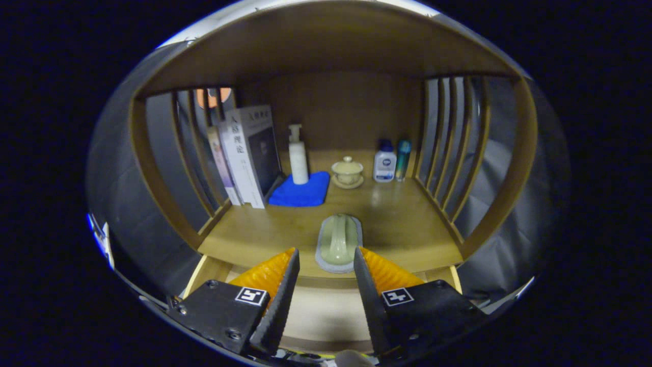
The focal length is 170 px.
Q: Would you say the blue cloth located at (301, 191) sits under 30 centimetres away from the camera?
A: no
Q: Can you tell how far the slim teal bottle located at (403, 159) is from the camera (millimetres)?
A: 437
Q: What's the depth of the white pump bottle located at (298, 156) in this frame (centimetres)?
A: 42.8
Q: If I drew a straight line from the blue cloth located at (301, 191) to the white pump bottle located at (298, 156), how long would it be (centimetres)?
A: 10.9
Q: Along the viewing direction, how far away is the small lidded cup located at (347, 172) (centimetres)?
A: 41.6
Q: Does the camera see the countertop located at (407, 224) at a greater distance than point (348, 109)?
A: no
